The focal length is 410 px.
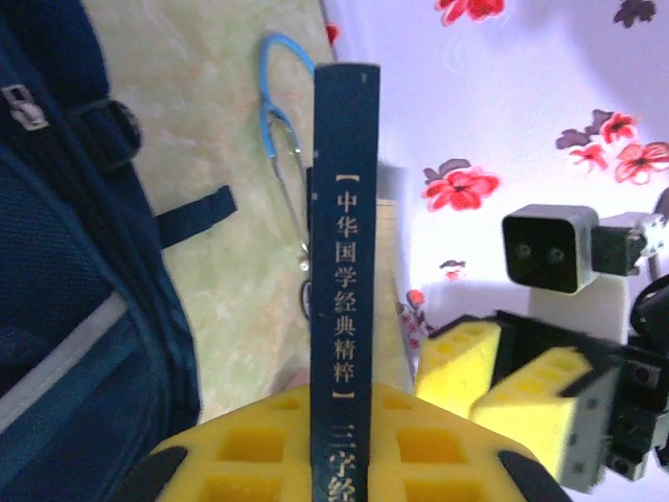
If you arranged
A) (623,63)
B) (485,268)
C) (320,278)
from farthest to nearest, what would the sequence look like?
1. (485,268)
2. (623,63)
3. (320,278)

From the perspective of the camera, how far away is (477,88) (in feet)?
1.961

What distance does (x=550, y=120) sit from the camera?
22.52 inches

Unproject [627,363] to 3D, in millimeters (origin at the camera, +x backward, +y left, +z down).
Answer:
(-193, -139, 53)

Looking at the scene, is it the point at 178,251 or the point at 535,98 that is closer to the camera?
the point at 178,251

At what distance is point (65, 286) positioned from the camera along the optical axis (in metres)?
0.167

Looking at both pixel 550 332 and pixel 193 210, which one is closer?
pixel 550 332

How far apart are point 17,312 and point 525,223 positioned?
9.21 inches

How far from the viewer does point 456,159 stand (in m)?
0.639

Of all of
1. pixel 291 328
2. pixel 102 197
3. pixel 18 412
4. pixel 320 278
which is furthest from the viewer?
pixel 291 328

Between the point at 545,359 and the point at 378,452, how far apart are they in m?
0.156

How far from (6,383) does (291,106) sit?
0.414m

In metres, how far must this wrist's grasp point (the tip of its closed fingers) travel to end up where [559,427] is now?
0.111

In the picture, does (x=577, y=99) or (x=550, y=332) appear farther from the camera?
(x=577, y=99)

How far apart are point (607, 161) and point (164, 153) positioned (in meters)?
0.563

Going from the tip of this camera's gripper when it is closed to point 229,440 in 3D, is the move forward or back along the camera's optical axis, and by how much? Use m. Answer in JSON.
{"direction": "back", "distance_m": 0.025}

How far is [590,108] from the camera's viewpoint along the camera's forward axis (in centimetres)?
54.8

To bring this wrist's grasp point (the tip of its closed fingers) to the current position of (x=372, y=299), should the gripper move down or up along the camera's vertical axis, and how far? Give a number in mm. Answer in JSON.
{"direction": "up", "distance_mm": 23}

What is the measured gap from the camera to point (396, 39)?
624 millimetres

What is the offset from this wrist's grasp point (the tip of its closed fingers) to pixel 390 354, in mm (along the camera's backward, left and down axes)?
(-567, -89, 137)

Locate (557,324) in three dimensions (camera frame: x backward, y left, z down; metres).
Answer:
(-0.225, -0.123, 0.041)

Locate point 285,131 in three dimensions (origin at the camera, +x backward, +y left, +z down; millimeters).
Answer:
(-471, 56, -137)

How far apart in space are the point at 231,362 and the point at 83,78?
9.06 inches

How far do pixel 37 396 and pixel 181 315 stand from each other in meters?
0.088

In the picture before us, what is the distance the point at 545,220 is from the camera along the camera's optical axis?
0.687 feet

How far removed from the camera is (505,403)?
6.33 inches

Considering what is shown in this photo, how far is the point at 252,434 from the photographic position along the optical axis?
7.1 cm
